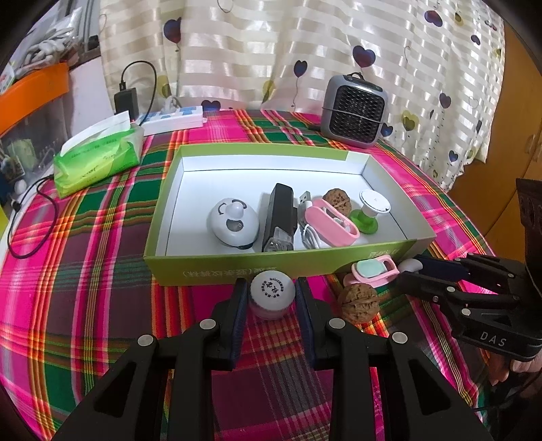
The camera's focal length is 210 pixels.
Input: Would you say the white round gadget @ (233,222) is behind the white power strip @ (170,118), depth-wise, from the camera's view?
Output: no
Input: If I'm looking through this camera, how far away is point (148,294), in centimetres? Just the number.
Output: 12.3
Input: Tell me the distance from the viewpoint to the green tissue pack @ (98,156). [centimetres] Just the number.
Output: 18.5
Input: How far from the green tissue pack @ (98,156) is the green-based knob @ (371,211), in centimetres? Just the number.
Output: 32.1
Input: How far away from the viewer does the small white-lidded pink jar @ (271,294) sit, in centimetres? Just the number.
Output: 11.5
Input: Of the grey mini heater @ (354,112) and the green box @ (210,267), which one is farther from the camera?
Output: grey mini heater
